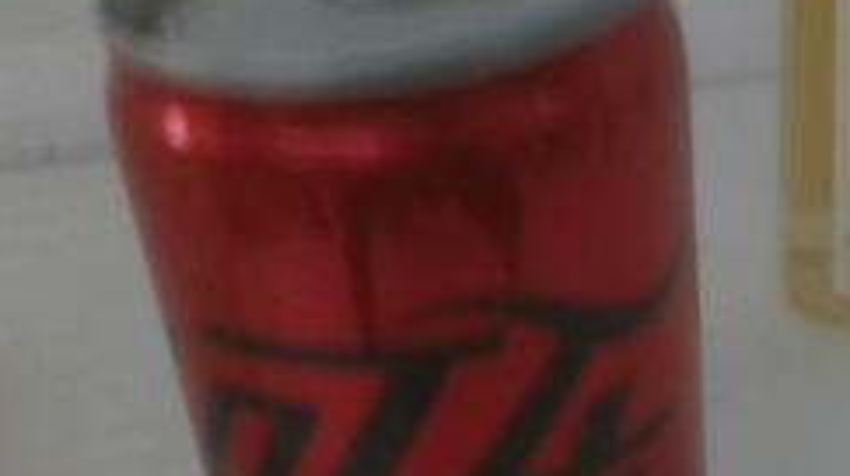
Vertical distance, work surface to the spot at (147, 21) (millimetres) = 145
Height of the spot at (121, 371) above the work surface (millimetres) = 0
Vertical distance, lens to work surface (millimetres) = 190
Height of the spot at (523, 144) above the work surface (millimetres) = 136
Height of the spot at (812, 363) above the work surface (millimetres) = 0
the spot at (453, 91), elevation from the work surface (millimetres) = 142
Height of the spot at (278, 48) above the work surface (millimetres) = 145
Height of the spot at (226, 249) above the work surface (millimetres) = 128
